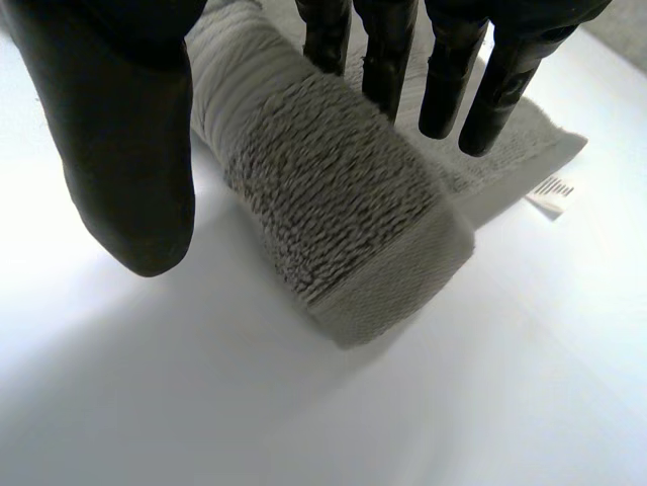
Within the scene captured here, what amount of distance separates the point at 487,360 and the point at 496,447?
0.04 metres

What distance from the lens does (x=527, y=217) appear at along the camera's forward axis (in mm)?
278

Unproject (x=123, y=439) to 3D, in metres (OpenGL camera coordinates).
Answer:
(-0.079, -0.080, -0.159)

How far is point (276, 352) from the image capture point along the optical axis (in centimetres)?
18.9

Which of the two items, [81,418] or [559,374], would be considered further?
[559,374]

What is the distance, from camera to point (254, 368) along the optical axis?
18.3cm

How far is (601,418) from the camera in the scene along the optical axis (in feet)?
0.70

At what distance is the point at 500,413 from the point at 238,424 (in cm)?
13.2

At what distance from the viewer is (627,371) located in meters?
0.23

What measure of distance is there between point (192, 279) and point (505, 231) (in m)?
0.20

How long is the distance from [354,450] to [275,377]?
0.05m

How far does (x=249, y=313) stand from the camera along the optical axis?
194mm

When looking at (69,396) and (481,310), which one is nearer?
(69,396)

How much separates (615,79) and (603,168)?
22.3 cm

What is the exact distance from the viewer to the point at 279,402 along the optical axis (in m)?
0.18

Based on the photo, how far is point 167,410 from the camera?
0.17 m

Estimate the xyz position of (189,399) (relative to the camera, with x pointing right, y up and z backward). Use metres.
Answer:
(-0.056, -0.069, -0.170)

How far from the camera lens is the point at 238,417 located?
6.76 inches

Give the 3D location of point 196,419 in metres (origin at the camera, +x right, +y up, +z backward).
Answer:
(-0.052, -0.076, -0.167)

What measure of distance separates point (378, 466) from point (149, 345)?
11.6cm

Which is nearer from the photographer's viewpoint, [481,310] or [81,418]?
[81,418]
